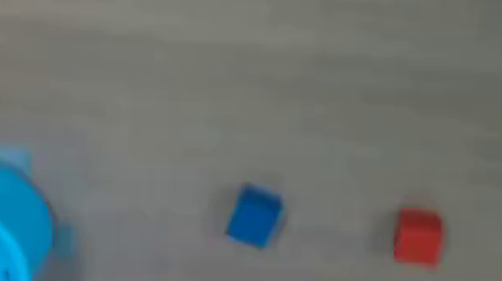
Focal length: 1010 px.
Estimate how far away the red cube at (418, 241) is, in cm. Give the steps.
Physical size: about 3.4 cm
Opposite edges: (415, 264), (423, 209)
Size in the image = sqrt((423 - 415)^2 + (264 - 209)^2) = 56 px
Distance = focal length * physical size / size in the image = 1010 * 3.4 / 56 = 61.3 cm
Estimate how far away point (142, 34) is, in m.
0.59
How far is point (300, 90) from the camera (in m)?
0.60
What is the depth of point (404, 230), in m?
0.60
